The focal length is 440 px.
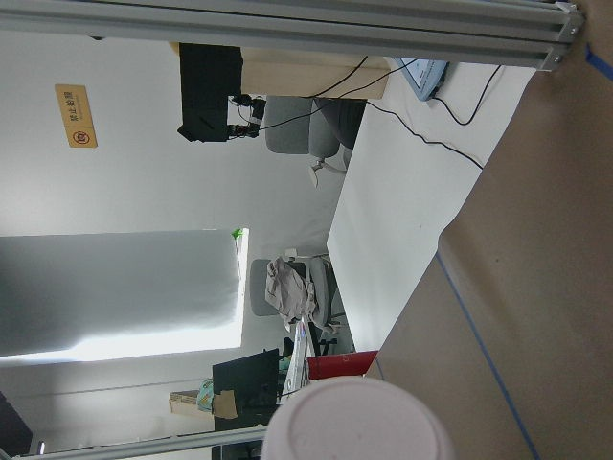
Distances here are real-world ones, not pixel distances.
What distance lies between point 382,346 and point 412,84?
0.61 meters

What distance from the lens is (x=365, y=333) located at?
4.683 ft

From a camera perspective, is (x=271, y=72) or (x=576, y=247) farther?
(x=271, y=72)

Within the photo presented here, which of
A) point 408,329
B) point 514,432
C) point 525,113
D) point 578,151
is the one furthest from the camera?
point 408,329

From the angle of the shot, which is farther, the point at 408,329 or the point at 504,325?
the point at 408,329

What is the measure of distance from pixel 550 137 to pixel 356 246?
97.7 cm

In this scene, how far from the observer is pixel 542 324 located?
0.56m

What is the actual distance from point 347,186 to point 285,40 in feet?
3.77

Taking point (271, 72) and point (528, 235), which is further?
point (271, 72)

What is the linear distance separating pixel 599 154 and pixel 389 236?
77.2 centimetres

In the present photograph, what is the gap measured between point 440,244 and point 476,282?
10.7cm

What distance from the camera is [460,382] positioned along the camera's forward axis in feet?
2.42

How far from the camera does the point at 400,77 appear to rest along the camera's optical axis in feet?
3.72

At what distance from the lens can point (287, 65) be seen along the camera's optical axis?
112.9cm

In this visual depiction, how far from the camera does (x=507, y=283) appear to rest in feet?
2.02

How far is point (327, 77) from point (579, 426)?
950 mm

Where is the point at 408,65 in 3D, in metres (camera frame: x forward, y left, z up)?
(1.027, -0.234, 0.378)

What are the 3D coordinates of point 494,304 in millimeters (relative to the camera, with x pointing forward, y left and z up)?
(644, -272, -110)

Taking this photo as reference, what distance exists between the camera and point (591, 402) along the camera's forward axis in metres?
0.49

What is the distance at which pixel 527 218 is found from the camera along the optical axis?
1.881ft

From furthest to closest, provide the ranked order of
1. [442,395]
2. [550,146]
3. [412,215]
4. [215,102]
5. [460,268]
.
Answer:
1. [215,102]
2. [412,215]
3. [442,395]
4. [460,268]
5. [550,146]

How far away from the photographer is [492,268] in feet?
2.11

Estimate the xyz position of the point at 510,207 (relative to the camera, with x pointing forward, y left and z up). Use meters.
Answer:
(0.605, -0.276, 0.029)
